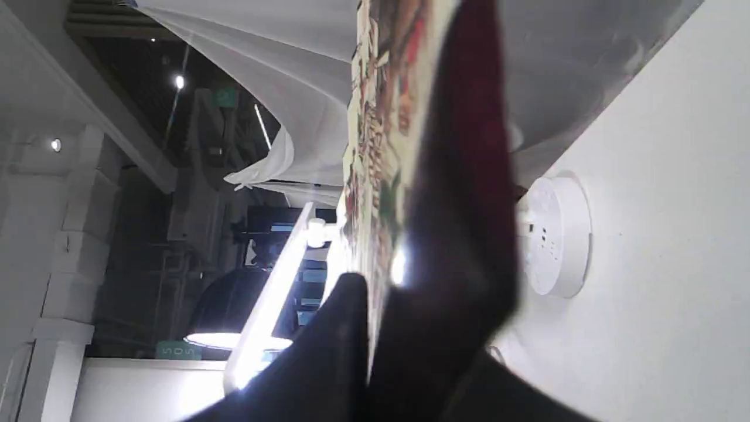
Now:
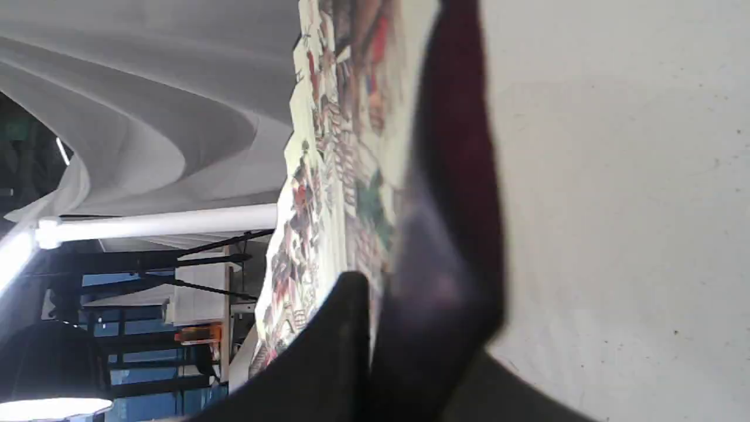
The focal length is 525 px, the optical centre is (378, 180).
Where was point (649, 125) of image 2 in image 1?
out of view
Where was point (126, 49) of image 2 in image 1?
[334, 35]
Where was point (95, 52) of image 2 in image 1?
[308, 39]
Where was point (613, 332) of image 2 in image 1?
out of view
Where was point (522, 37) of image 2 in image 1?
out of view
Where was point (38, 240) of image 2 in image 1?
[307, 239]
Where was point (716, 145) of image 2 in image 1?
out of view
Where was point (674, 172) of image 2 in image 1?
out of view
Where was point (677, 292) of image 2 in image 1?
out of view
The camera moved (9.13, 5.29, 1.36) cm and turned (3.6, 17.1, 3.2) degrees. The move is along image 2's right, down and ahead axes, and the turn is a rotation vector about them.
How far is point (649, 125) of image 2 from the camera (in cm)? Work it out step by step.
Same point in image 1: out of view, so can't triangulate
Estimated depth ≈ 19.3 cm
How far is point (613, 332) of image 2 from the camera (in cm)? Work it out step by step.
Same point in image 1: out of view, so can't triangulate
Estimated depth ≈ 20.7 cm
